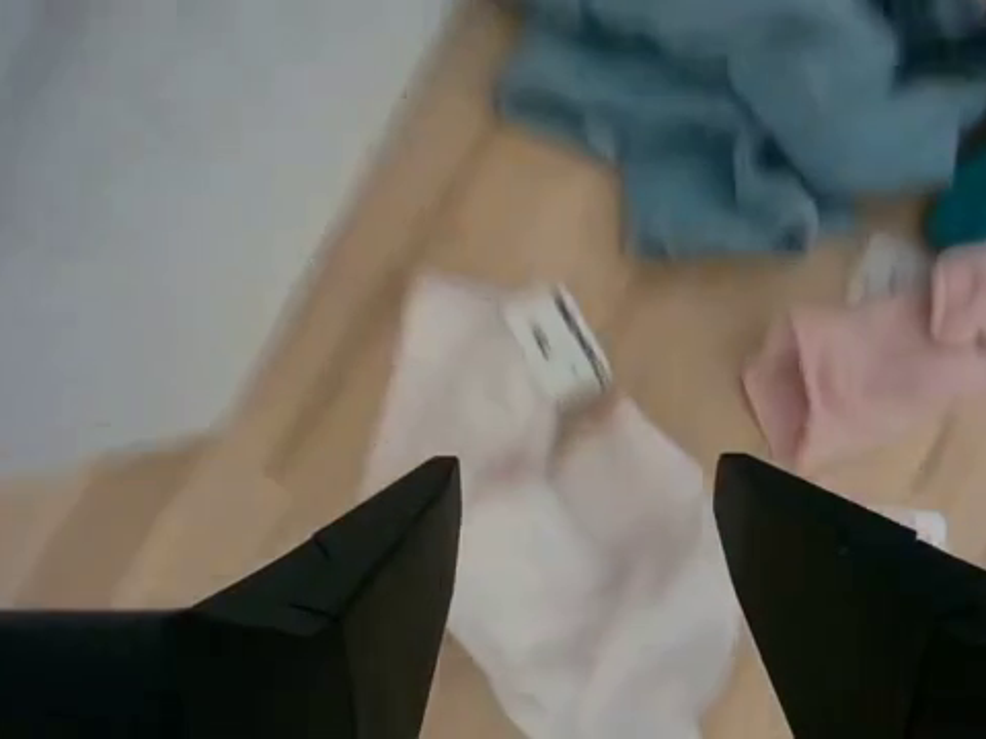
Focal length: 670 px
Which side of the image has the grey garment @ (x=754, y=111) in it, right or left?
right
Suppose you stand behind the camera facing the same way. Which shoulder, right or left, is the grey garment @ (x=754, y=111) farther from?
left
